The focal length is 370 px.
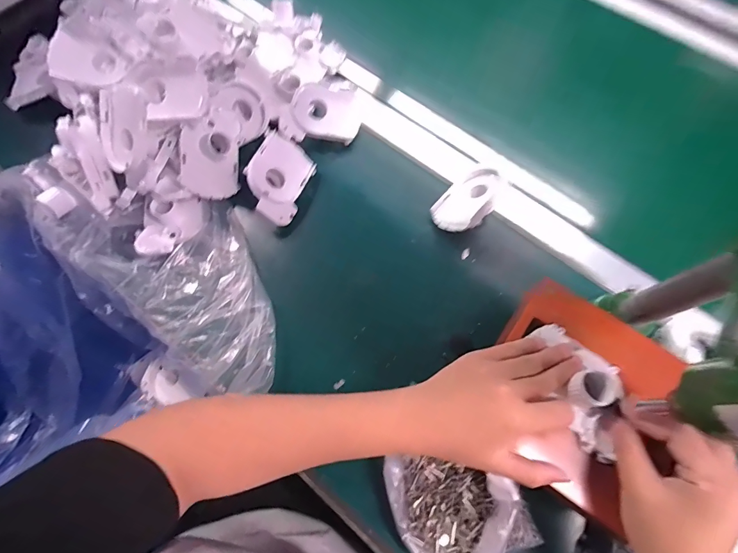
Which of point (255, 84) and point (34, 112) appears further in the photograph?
point (34, 112)

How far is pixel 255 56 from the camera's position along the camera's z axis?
0.451 metres

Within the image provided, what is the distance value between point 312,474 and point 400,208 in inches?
11.72

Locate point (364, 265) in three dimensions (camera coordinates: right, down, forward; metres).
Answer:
(-0.005, -0.013, 0.431)

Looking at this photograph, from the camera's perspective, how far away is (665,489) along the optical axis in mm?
236

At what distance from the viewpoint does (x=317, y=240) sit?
0.428 meters

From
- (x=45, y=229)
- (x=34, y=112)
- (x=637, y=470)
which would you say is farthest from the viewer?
(x=34, y=112)

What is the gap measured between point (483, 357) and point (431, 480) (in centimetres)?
12.3

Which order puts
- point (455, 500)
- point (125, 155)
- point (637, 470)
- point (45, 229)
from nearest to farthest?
point (637, 470) → point (455, 500) → point (125, 155) → point (45, 229)

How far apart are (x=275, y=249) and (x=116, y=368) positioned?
51.7cm

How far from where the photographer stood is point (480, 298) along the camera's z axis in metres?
0.402

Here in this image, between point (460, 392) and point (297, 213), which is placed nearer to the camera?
point (460, 392)

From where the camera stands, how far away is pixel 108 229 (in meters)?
0.421

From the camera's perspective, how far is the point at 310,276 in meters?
0.417

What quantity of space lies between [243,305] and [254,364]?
0.067 meters

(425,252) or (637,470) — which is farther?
(425,252)

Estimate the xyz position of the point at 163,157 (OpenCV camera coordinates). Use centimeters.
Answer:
(-22.2, -12.9, 40.1)

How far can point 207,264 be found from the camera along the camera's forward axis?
0.410m

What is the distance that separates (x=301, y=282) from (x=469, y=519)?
0.272 m

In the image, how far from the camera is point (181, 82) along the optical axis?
14.96 inches

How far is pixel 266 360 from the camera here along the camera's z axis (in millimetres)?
359

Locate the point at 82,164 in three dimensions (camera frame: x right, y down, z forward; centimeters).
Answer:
(-29.1, -11.4, 37.7)

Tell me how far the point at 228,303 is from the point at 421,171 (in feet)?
0.898
